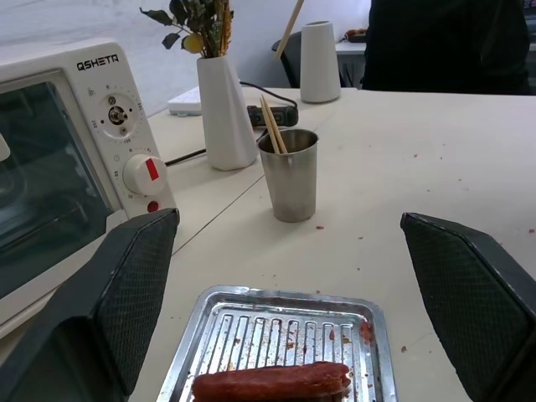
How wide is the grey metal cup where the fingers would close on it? About 5.5cm, judging by the image.
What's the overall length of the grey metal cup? I'd say 10.4cm.
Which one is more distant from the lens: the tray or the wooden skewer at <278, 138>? My answer is the wooden skewer.
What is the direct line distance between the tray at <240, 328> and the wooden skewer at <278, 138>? 20.5cm or so.
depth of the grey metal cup Somewhere near 34.3cm.
